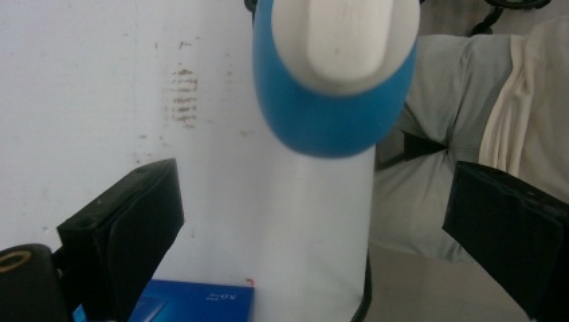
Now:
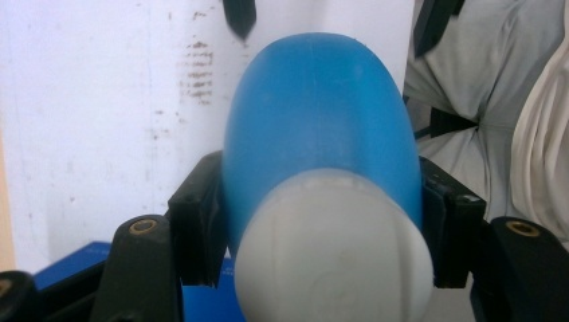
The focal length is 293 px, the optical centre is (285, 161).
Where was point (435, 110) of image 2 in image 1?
[408, 137]
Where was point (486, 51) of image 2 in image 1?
[449, 80]
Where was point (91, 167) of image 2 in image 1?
[69, 193]
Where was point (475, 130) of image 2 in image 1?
[446, 152]
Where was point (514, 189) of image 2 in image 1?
hidden
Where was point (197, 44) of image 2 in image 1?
[183, 71]
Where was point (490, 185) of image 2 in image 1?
hidden
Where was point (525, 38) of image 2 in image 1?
[480, 68]
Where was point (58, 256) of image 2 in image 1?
hidden
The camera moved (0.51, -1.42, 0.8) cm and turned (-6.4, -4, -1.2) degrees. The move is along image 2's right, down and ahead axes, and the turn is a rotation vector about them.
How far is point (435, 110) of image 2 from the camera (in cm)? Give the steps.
Match in image 1: (408, 137)
Lens distortion: small
Corrected for the turn = (408, 137) rotated by (6.4, 4, 1.2) degrees = (436, 105)
Disparity in y = 105 - 110 = -5 px, too small to triangulate
Depth ≈ 55.4 cm
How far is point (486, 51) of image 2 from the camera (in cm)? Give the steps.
Match in image 1: (449, 80)
Lens distortion: small
Corrected for the turn = (449, 80) rotated by (6.4, 4, 1.2) degrees = (486, 43)
Disparity in y = 43 - 51 = -8 px, too small to triangulate
Depth ≈ 42.1 cm
